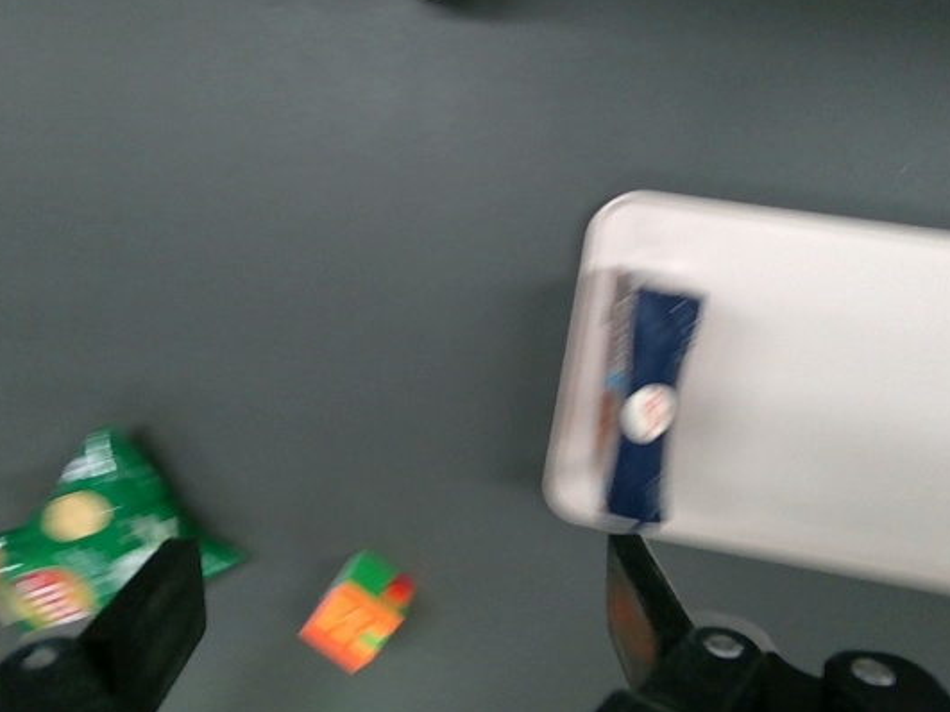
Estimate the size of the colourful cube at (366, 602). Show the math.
Actual size ≈ 8.5 cm
Edges: (329, 659), (391, 567)
Size in the image = √((391 - 329)² + (659 - 567)²) = 111 px
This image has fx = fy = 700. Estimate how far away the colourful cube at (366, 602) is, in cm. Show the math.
Distance from the camera = focal length × actual size / size in the image = 700 × 8.5 / 111 = 53.6 cm
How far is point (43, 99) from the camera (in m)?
0.494
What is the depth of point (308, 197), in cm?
49.7
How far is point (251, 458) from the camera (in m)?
0.555
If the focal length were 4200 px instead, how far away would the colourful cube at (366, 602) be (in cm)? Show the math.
Distance from the camera = focal length × actual size / size in the image = 4200 × 8.5 / 111 = 321.6 cm
